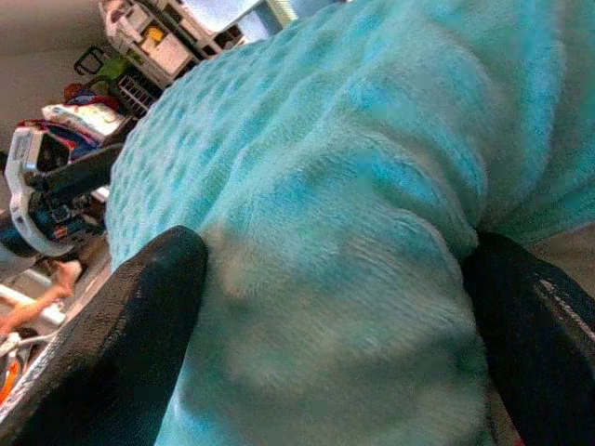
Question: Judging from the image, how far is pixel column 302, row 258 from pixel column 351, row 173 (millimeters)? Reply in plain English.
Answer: Looks like 20 millimetres.

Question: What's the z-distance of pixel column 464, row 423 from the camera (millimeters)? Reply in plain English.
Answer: Around 65 millimetres.

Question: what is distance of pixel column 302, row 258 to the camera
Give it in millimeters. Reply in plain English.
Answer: 78 millimetres from the camera.

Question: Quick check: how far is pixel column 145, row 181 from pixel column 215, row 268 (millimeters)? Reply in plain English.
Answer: Straight line: 126 millimetres.

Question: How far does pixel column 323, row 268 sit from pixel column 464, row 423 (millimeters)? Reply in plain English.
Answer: Somewhere around 36 millimetres.

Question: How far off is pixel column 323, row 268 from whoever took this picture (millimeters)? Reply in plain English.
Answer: Its depth is about 75 millimetres.

